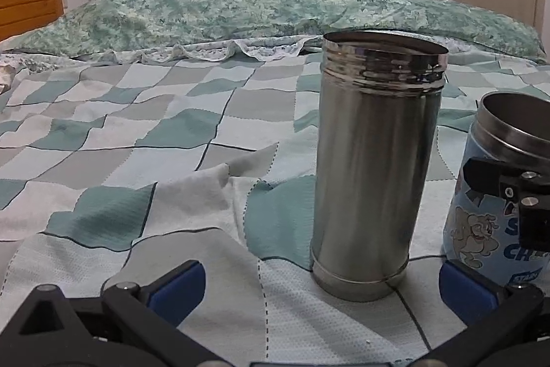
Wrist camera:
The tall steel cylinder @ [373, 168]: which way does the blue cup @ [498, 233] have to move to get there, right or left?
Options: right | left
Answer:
left
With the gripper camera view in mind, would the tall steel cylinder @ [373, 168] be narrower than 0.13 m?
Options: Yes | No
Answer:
Yes
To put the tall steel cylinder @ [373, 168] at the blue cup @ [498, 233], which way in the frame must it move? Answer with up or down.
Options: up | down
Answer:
down
